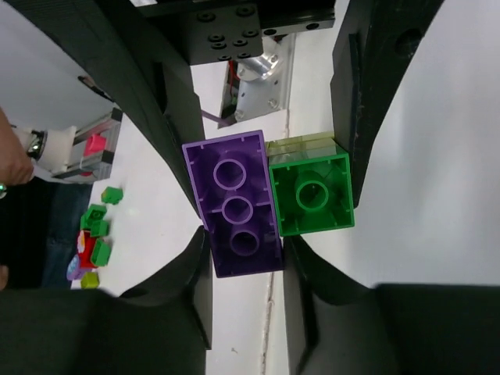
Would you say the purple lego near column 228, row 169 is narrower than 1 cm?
no
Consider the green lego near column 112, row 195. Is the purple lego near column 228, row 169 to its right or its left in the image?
right
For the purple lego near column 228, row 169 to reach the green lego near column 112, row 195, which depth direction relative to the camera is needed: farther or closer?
farther
